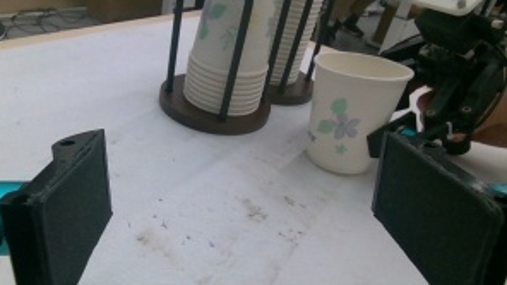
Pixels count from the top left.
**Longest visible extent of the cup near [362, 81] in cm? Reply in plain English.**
Looks like 9.9 cm.

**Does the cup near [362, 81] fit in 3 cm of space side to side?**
No

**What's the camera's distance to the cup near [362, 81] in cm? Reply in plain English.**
Close to 26.2 cm.

